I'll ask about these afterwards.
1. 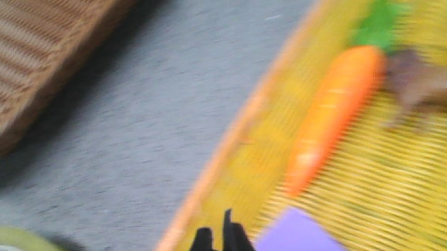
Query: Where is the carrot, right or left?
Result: right
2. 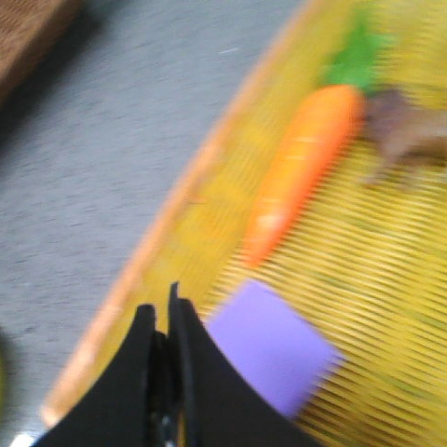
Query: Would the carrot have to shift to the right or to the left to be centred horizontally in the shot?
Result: left
